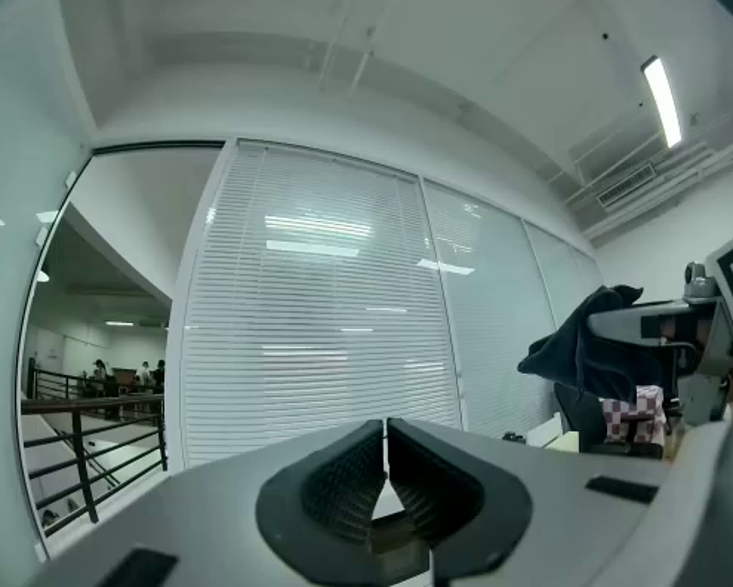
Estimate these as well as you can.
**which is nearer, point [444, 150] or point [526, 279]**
point [526, 279]

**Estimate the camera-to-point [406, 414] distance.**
0.73 metres

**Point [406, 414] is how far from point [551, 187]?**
3.19 metres

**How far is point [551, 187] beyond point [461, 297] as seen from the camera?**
1.18 metres

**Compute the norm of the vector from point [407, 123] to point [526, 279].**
1.45 metres

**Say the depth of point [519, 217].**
1.51 metres

